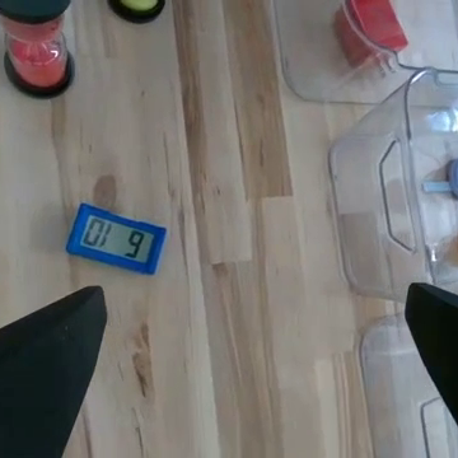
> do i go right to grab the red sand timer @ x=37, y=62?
no
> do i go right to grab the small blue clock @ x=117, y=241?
no
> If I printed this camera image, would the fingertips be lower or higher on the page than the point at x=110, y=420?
higher
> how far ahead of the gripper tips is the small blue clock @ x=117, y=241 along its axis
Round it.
7 inches
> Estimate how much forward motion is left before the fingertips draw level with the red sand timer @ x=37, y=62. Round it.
8 inches
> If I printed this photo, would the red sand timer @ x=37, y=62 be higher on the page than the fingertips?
yes
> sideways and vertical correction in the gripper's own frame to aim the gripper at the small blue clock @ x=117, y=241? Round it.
left 3 inches, down 2 inches
